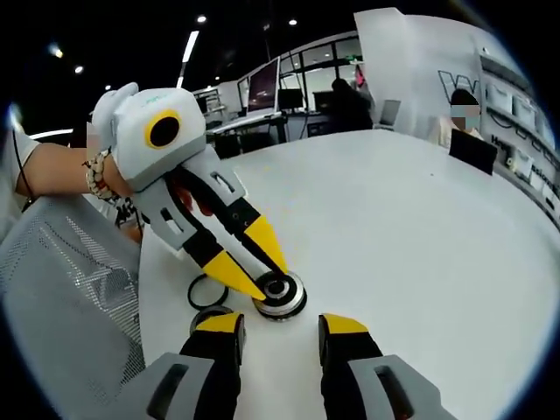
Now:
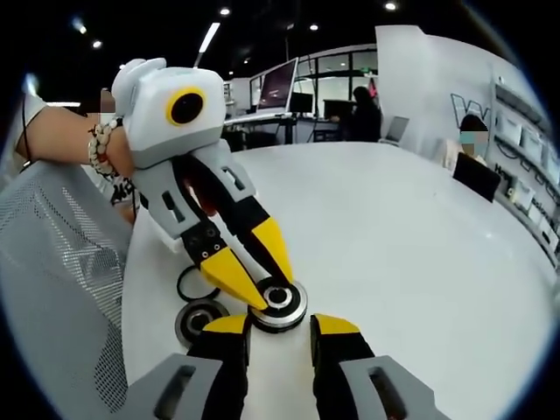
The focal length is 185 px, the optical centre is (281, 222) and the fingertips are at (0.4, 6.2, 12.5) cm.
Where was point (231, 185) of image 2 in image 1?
[222, 189]
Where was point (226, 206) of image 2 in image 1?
[220, 211]
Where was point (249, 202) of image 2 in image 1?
[240, 204]
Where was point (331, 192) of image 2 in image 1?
[325, 187]
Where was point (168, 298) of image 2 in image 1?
[182, 309]
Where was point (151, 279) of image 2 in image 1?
[165, 292]
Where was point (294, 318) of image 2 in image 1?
[292, 305]
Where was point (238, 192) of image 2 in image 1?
[229, 196]
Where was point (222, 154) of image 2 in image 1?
[210, 160]
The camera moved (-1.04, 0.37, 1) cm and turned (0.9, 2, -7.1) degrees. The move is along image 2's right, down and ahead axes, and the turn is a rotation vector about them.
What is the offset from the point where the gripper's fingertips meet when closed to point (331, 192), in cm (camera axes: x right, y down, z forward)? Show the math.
Same point in image 1: (325, 187)
Lens distortion: small
Without the rotation = (325, 187) rotated by (-0.9, -2, 7.1) degrees = (322, 196)
Shift in x = 322 − 331 = -9 px, too small to triangulate
Depth by eye ≈ 30.2 cm
Right of the camera ≈ 8.3 cm
Down from the camera ≈ -5.0 cm
Offset = (right, down, depth) − fingertips = (8.3, -5.0, 30.2) − (0.4, 6.2, 12.5) = (7.9, -11.2, 17.7) cm
Between the fingers? no
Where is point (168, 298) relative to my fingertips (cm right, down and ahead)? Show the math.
Same point in image 1: (182, 309)
Lens distortion: too large to triangulate
Depth by eye ≈ 13.1 cm
Right of the camera ≈ -10.0 cm
Down from the camera ≈ 6.7 cm
Offset = (right, down, depth) − fingertips = (-10.0, 6.7, 13.1) − (0.4, 6.2, 12.5) = (-10.4, 0.5, 0.6) cm
Between the fingers? no
